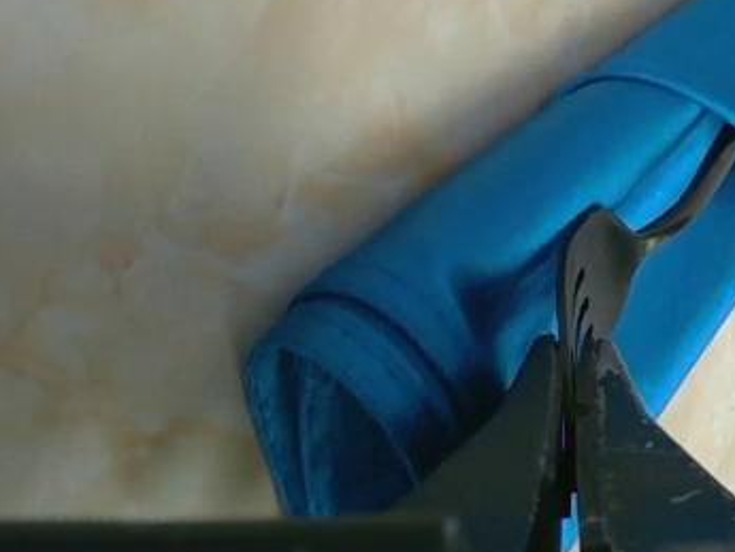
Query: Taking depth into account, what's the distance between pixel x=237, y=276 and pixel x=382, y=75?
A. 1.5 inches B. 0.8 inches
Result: A. 1.5 inches
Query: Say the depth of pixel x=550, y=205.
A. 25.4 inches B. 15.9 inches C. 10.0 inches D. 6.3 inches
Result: D. 6.3 inches
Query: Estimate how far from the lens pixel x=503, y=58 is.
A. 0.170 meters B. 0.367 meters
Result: A. 0.170 meters
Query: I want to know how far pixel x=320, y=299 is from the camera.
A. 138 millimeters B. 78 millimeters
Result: A. 138 millimeters
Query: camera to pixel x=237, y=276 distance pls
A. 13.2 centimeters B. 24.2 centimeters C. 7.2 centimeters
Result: A. 13.2 centimeters
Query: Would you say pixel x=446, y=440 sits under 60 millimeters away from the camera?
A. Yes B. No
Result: B. No
